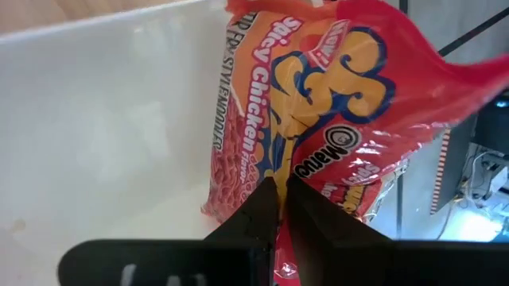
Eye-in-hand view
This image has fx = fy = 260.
Q1. In the eye-in-hand camera, how far vertically is the red-orange packet seen at (319, 103) from the gripper's approach line? Answer in cm. Format: JSON Use signs: + is up.
A1. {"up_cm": 3.9}

Q2. Left or right of the claw is the red-orange packet seen at (319, 103)? Format: JSON
A2. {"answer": "right"}

